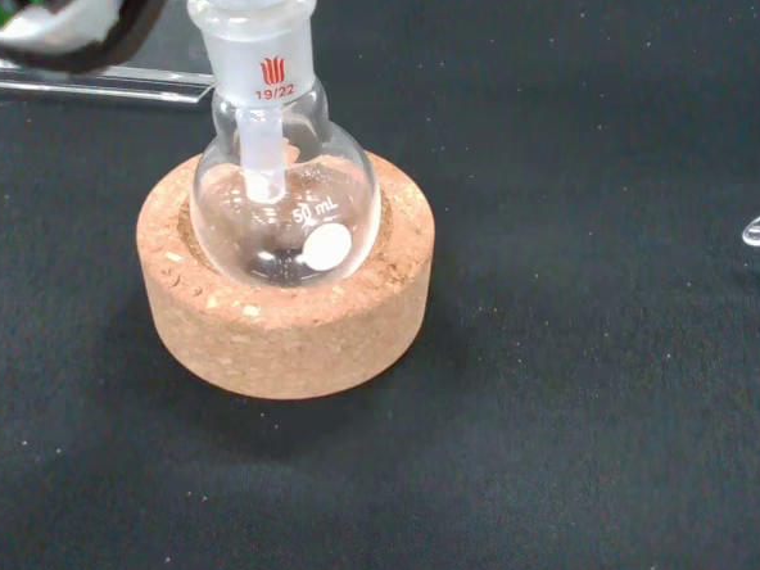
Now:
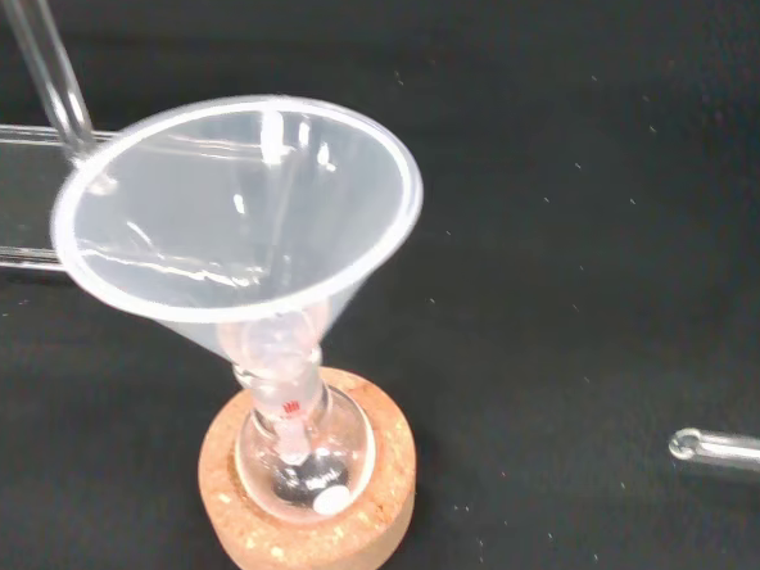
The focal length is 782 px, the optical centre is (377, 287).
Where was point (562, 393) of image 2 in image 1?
[595, 200]
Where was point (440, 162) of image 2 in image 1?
[420, 4]
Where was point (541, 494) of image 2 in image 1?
[585, 294]
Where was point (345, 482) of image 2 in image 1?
[346, 226]
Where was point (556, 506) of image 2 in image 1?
[606, 305]
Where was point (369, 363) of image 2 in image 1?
hidden
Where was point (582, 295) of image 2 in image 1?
[601, 115]
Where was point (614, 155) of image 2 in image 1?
[614, 4]
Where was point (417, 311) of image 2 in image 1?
[408, 127]
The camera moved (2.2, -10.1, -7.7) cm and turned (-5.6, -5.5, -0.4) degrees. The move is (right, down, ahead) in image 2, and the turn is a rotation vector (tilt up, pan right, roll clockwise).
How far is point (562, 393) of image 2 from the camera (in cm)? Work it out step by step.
Match in image 1: (595, 200)
Lens distortion: small
With the camera's turn undone = (595, 200) rotated by (5.6, 5.5, 0.4) degrees = (684, 119)
Disparity in y = 119 - 393 = -274 px
Pixels from centre = 119 - 287 = -168 px
Depth = (focal length · move down - pixels from centre · move ahead) / disparity = (782 · (-10.1) - (-168) · (-7.7)) / (-274) = (-7898.2 - 1293.6) / (-274) = -9191.8 / (-274) = 33.5 cm
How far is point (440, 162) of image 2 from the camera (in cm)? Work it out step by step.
Match in image 1: (420, 4)
Lens distortion: small
With the camera's turn undone = (420, 4) rotated by (5.6, 5.5, 0.4) degrees = (502, -89)
Disparity in y = -89 - 162 = -251 px
Pixels from centre = -89 - 287 = -376 px
Depth = (focal length · move down - pixels from centre · move ahead) / disparity = (782 · (-10.1) - (-376) · (-7.7)) / (-251) = (-7898.2 - 2895.2) / (-251) = -10793.4 / (-251) = 43.0 cm
